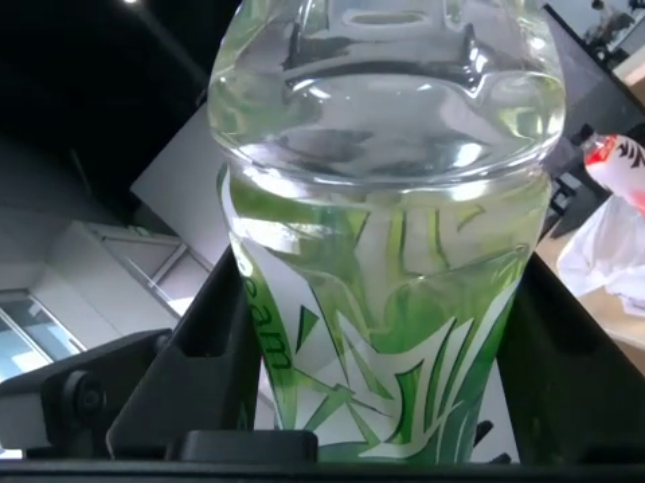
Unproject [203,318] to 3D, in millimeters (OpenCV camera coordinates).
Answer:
(-24, 16, 90)

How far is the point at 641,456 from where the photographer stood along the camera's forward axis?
0.06 meters

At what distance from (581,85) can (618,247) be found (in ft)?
1.18

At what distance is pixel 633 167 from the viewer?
54.4 centimetres

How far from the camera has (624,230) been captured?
648 millimetres

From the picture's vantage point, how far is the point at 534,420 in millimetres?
81

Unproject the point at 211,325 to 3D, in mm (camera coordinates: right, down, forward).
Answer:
(-23, 17, 90)

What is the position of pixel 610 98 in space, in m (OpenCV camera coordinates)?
(0.535, -0.266, 0.786)

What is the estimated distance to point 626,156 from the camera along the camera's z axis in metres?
0.55

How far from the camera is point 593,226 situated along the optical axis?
0.68m

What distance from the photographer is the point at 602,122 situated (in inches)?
32.93

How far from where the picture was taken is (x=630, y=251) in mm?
637

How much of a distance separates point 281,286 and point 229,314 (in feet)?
0.05

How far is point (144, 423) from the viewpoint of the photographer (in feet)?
0.23
